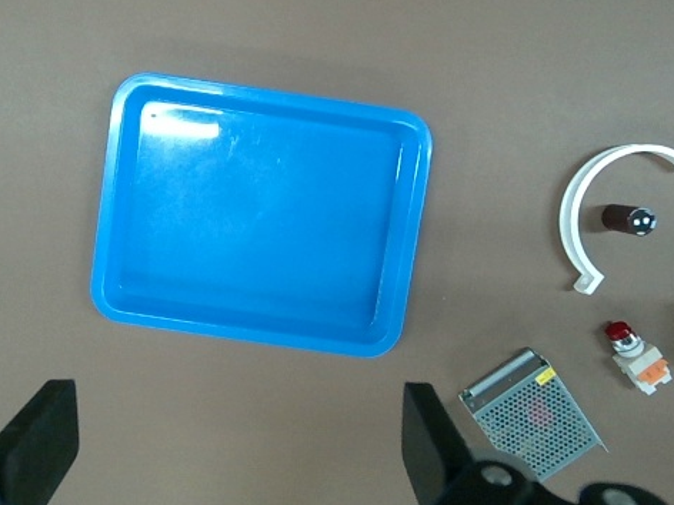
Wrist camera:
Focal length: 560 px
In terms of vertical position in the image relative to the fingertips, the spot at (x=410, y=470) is further down.
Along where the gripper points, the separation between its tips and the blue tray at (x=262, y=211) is 44.6 cm.
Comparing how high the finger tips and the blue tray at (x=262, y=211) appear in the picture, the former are lower.
